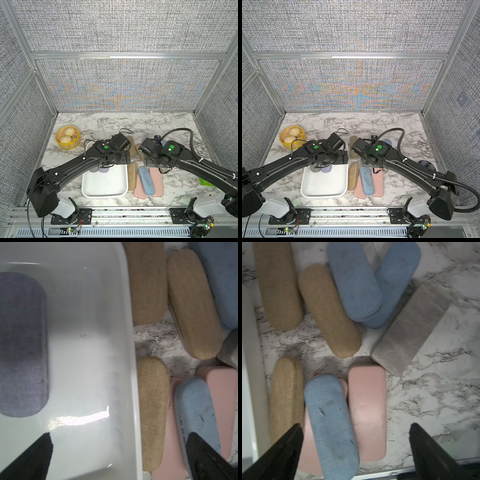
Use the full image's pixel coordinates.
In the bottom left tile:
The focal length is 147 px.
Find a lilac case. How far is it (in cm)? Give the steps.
Location: (16, 345)
Opposite edges: (13, 272), (18, 417)
Apparent span = √((18 - 13)² + (417 - 272)²) = 145 px
Real span ≈ 15.4 cm
Distance from the camera = focal length × real span / apparent span = 147 × 15.4 / 145 = 15.6 cm
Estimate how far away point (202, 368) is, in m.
0.257
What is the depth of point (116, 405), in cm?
22.1
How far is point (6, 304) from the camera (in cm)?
15.5
